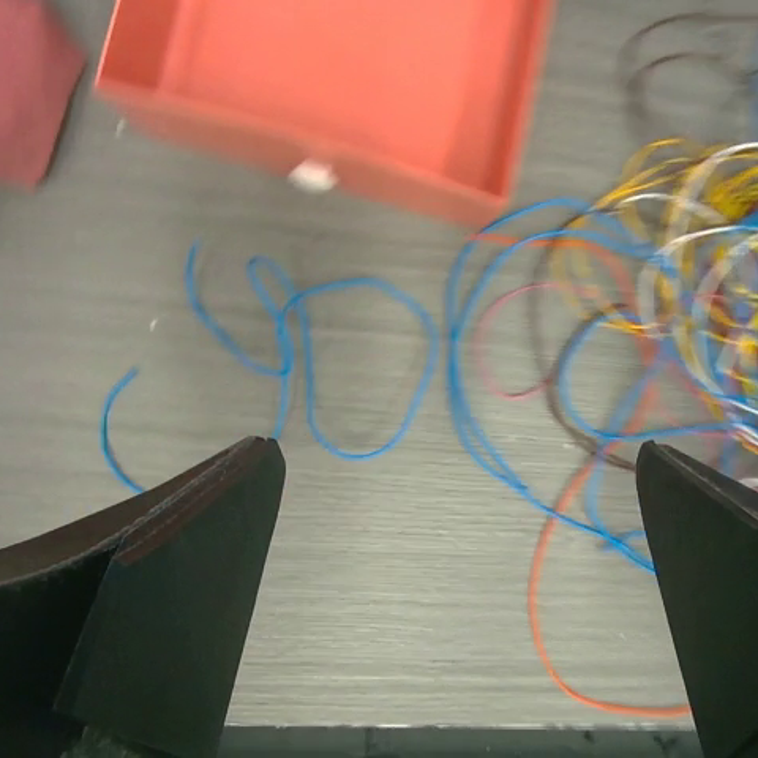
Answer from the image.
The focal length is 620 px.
**Question:** The orange tray @ (401, 95) is on the left or the right of the end effector?
**Answer:** I'm going with left.

**Question:** so is the red cloth @ (22, 62) left of the tool tip or what
Yes or no?
**Answer:** Yes.

**Question:** How much approach distance remains between the fingertips and the orange tray @ (401, 95)?
**Answer:** I'd say 254 millimeters.

